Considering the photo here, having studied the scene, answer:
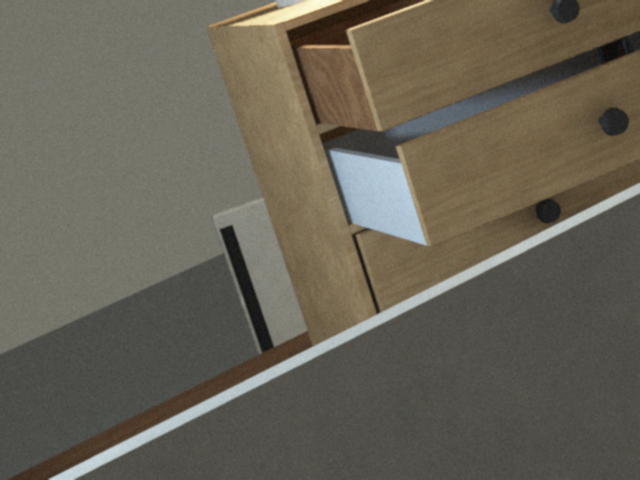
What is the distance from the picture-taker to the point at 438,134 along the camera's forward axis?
4.646ft

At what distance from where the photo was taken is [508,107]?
1438mm

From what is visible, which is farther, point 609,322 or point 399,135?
point 399,135

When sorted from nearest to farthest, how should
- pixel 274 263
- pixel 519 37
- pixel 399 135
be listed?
pixel 519 37, pixel 399 135, pixel 274 263

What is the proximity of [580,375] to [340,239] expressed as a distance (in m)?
0.598

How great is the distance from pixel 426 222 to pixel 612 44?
0.380 metres

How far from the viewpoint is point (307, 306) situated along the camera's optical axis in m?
1.844

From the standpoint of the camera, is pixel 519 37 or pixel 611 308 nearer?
pixel 611 308

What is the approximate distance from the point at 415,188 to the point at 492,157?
0.084 m

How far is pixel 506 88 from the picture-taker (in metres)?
1.718

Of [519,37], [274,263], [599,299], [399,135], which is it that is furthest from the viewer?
[274,263]

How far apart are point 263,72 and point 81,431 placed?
3307mm

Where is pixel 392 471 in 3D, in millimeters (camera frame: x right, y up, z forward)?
(47, -151, 984)

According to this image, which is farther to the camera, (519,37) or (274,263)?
(274,263)

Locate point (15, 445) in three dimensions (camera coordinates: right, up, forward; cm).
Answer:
(-97.9, -66.1, 486.3)

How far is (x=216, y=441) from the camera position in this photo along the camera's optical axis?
91.9 cm

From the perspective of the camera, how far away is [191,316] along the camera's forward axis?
224.12 inches

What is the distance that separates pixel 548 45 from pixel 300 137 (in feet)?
0.957

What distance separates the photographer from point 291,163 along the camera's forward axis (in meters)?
1.684

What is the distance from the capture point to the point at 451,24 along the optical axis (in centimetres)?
144.5

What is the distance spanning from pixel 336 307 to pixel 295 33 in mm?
345

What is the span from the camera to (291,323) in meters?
3.121

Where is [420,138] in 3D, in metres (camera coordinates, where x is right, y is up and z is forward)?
(0.094, 0.095, 1.413)
